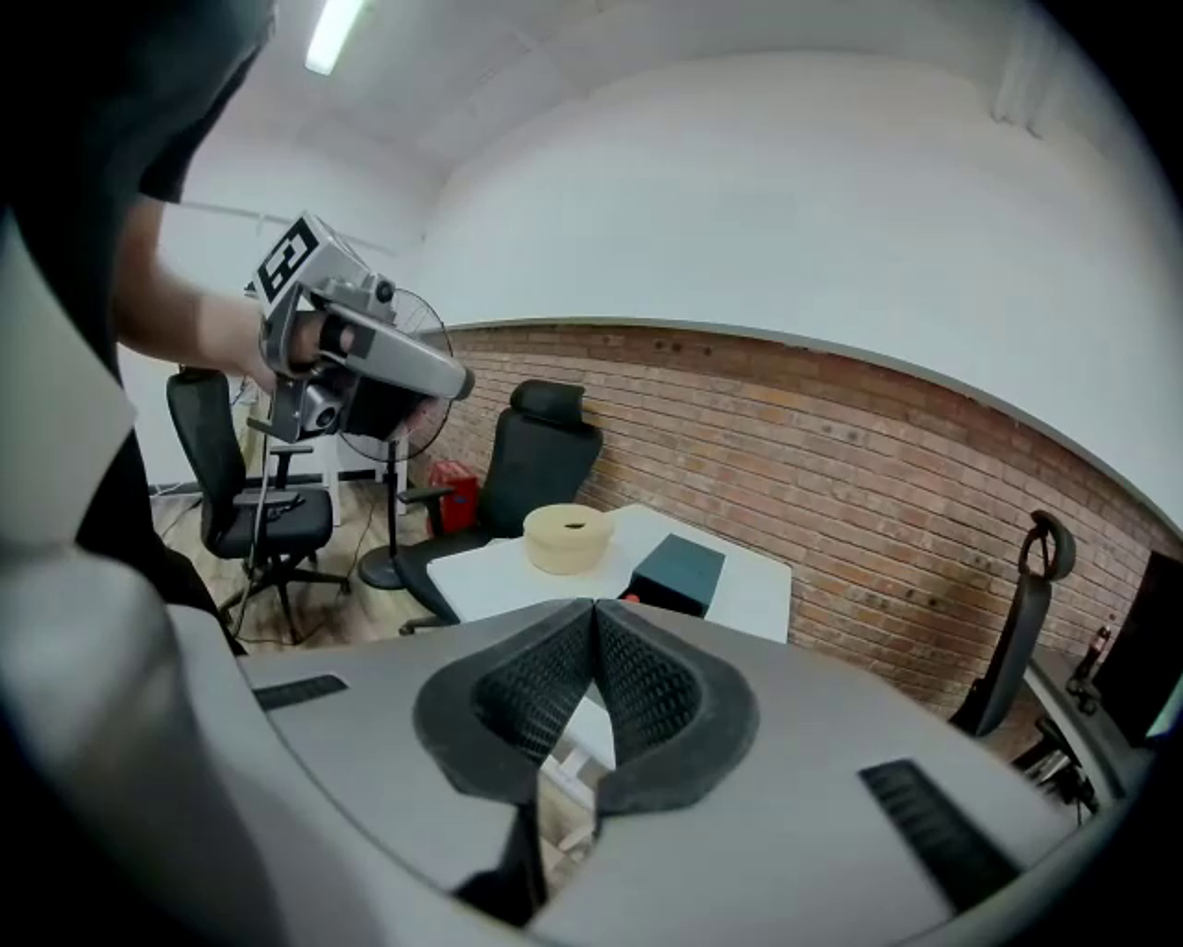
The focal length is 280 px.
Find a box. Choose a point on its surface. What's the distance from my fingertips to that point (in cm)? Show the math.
Where the fingertips would meet: pixel (574, 594), depth ≈ 10.7 cm
Box: pixel (675, 572), depth ≈ 53.3 cm
Forward = object depth - fingertip depth = 53.3 - 10.7 = 42.6 cm
Right of the fingertips ≈ 17.6 cm
Down from the fingertips ≈ 16.9 cm
Distance = √(forward² + right² + down²) = √(42.6² + 17.6² + 16.9²) = 49.1 cm
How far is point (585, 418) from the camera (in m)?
1.28
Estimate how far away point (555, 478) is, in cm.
113.9
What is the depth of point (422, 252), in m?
2.09
